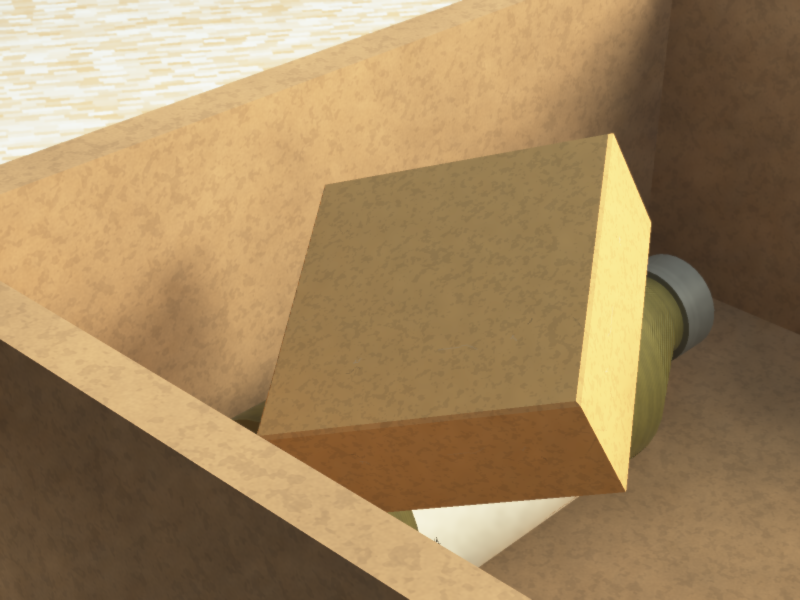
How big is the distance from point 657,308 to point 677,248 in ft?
0.347

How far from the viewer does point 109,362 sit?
0.932 feet

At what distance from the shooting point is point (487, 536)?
38.4 centimetres

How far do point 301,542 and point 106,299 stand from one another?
0.477 feet

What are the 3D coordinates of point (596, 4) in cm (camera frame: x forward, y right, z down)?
(48.1, 5.9, -8.9)

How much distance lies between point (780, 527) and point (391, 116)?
6.07 inches

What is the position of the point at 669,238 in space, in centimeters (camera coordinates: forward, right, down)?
(54.8, 9.3, -2.1)

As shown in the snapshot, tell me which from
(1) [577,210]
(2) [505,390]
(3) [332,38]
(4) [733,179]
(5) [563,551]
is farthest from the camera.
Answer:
(3) [332,38]

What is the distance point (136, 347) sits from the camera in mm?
388

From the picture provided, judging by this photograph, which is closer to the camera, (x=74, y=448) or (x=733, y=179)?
(x=74, y=448)

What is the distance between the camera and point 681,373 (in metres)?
0.502

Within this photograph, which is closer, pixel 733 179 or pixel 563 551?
pixel 563 551

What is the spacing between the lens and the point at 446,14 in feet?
1.452

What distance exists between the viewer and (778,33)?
0.489 metres

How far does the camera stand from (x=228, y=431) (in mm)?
266

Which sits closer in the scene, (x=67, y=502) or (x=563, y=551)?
(x=67, y=502)

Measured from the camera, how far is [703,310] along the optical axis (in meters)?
0.465

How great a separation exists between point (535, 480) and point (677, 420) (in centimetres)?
16.8

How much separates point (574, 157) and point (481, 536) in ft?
0.319

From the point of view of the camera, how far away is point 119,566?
0.951 ft

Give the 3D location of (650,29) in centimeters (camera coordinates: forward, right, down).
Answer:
(50.9, 8.0, -8.6)

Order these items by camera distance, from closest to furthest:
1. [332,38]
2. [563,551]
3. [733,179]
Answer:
[563,551] → [733,179] → [332,38]

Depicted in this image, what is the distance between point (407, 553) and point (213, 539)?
0.040 meters
